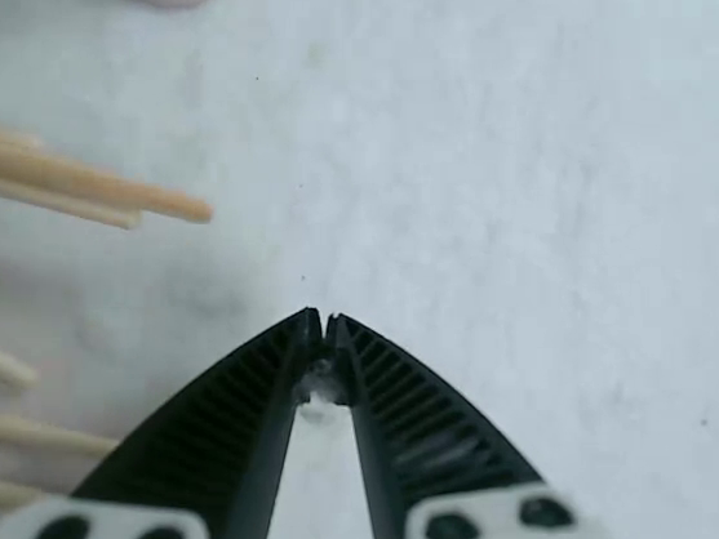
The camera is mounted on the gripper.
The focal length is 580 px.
quick q: the surface at (537, 214) farther from cam than the surface at (263, 125)?
Yep.
Camera-to-surface at (417, 125) range, in centimetres?
Approximately 21.5 cm.
Need to know how much deeper the surface at (426, 206) is than the surface at (187, 427). (Unit: centimetres)
Approximately 11.2 cm.
Distance of the surface at (52, 426) from the lens, in centimetres?
Approximately 15.5 cm.
